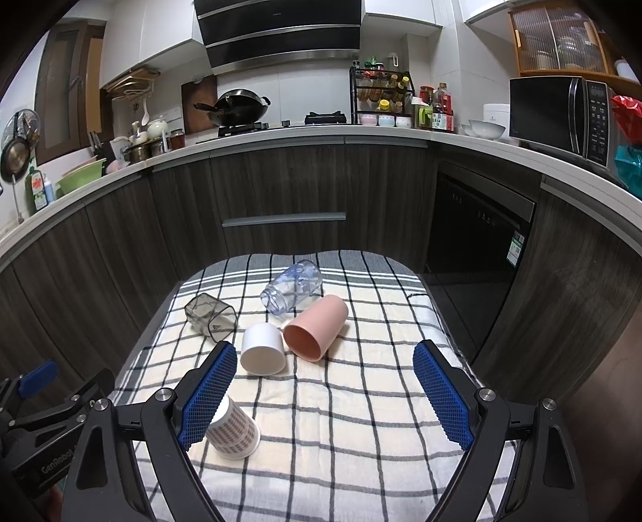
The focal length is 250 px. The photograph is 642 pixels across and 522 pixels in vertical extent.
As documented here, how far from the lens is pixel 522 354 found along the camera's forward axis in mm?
458

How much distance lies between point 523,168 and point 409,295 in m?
0.43

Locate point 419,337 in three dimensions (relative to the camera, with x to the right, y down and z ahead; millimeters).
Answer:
(176, 111, 417)

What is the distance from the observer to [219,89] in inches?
46.52

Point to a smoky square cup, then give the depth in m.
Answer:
(211, 313), 0.411 m

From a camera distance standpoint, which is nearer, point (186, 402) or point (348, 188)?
point (186, 402)

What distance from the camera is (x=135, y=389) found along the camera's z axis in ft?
1.03

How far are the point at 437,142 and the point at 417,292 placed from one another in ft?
2.48

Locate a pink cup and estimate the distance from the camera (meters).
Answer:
[316,326], 0.367 meters

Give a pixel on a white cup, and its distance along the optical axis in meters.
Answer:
(263, 349), 0.338 meters

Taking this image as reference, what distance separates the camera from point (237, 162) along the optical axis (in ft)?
3.16

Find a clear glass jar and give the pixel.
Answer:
(291, 286)

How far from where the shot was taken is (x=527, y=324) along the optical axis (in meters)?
0.45

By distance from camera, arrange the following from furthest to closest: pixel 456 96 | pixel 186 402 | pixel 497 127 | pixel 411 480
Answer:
pixel 456 96, pixel 497 127, pixel 411 480, pixel 186 402

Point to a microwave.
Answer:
[562,114]

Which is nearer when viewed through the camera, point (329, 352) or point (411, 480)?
point (411, 480)

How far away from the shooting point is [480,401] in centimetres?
6.5

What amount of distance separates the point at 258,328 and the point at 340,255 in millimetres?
367

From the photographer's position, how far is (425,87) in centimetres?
102.1

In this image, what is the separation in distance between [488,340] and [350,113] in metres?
1.44

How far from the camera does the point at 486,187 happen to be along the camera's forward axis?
59.3 centimetres

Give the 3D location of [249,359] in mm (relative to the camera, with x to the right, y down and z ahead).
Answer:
(-109, 124, 343)
